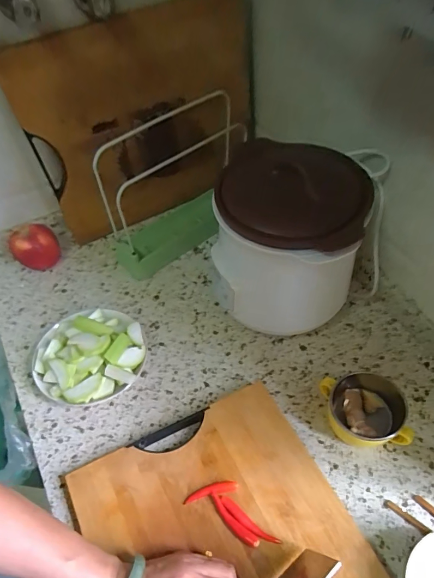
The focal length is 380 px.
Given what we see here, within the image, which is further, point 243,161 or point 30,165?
point 30,165

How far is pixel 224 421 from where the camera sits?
1.610ft

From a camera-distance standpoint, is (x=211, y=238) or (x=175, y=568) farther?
(x=211, y=238)

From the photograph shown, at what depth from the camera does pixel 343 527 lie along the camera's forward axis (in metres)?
0.394

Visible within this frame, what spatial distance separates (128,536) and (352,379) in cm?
35.9

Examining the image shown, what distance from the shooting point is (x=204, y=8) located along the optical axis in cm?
69.7

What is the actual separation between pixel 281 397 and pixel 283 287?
0.519ft

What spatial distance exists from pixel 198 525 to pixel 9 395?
334mm

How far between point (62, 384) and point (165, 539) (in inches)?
10.26

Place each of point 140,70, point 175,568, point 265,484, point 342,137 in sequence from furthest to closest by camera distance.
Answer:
point 342,137, point 140,70, point 265,484, point 175,568

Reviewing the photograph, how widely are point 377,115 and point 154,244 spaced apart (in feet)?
1.393

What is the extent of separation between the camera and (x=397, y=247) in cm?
59.9

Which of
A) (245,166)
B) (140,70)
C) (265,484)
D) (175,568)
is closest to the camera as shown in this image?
(175,568)

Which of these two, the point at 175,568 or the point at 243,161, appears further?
the point at 243,161

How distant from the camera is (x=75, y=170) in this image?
28.27 inches

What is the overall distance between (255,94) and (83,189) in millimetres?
364

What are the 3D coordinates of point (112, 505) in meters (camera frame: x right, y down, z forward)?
(-0.128, 0.268, 0.425)

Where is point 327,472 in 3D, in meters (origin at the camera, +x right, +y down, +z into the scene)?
(0.146, 0.244, 0.460)

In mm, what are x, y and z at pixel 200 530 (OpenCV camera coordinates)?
(-19, 285, 400)

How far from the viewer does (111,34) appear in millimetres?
624

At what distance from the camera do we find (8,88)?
2.111ft

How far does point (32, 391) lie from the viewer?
56.9 centimetres

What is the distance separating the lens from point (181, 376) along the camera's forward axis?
1.881 feet
